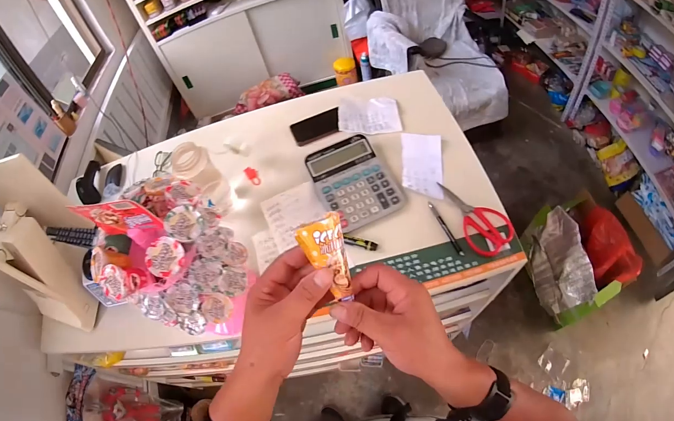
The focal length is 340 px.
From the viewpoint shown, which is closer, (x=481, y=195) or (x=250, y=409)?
(x=250, y=409)

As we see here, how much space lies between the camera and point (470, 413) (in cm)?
28.5

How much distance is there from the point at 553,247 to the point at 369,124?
3.227ft

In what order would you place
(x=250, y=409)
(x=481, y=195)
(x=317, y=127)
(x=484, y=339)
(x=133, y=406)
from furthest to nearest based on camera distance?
(x=484, y=339)
(x=133, y=406)
(x=317, y=127)
(x=481, y=195)
(x=250, y=409)

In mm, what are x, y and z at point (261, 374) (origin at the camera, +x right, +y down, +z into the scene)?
(-69, 153, 285)

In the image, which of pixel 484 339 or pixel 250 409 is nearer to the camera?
pixel 250 409

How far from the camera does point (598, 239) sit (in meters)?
1.116

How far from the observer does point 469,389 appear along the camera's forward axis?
28.0 centimetres

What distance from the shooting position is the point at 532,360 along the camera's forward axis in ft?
4.239

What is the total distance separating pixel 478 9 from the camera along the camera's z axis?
2.322 meters

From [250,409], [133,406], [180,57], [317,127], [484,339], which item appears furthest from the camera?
[180,57]

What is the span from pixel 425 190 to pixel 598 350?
145.9cm

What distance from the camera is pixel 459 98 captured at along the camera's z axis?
63.81 inches

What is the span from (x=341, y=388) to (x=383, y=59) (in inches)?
67.42

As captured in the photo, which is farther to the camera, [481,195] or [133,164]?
[133,164]

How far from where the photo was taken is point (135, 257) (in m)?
0.405

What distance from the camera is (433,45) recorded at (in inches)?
71.18

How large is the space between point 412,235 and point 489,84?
1428mm

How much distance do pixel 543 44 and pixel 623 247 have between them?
163.0 cm

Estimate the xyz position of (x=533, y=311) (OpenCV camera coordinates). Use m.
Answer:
(0.937, 0.477, 1.375)

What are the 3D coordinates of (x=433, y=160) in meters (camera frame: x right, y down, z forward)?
(0.208, -0.107, 0.710)

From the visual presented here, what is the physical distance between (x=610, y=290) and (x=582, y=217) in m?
0.407

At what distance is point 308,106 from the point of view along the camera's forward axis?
84.1 centimetres
